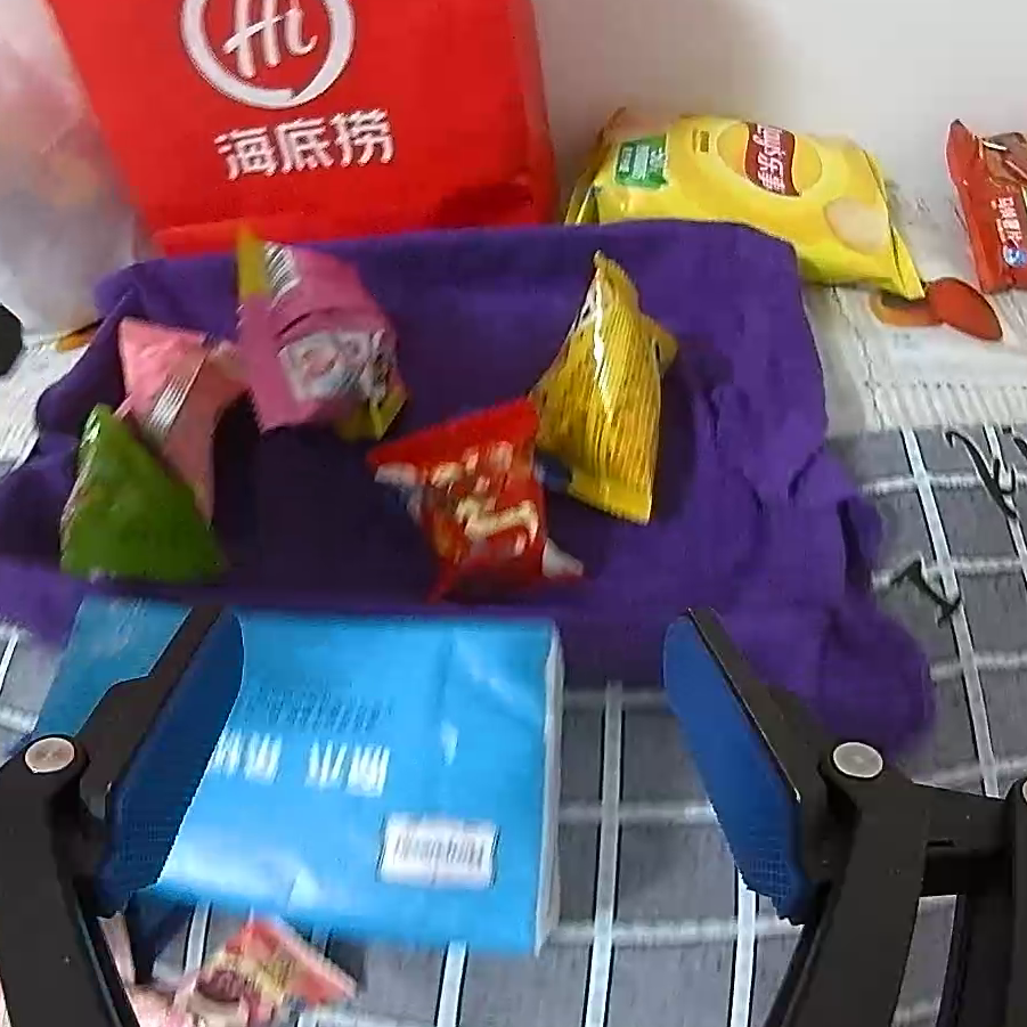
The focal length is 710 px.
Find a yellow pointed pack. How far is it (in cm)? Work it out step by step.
Location: (606, 393)
Opposite edges: (584, 505), (620, 265)
Size in pixels = √((620 − 584)² + (505 − 265)²) = 243 px
Real size ≈ 9.0 cm
Distance = focal length × real size ÷ size in pixels = 710 × 9.0 ÷ 243 = 26.3 cm
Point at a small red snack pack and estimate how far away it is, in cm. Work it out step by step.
Location: (481, 502)
Opposite edges: (450, 422), (494, 592)
Size in pixels = √((494 − 450)² + (592 − 422)²) = 176 px
Real size ≈ 5.7 cm
Distance = focal length × real size ÷ size in pixels = 710 × 5.7 ÷ 176 = 23.0 cm
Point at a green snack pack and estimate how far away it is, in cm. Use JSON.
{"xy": [128, 507], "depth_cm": 22.6}
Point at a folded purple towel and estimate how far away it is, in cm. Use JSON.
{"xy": [738, 342], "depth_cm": 27.9}
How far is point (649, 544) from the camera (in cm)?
23.9
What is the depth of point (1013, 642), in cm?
18.5
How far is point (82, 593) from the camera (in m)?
0.229
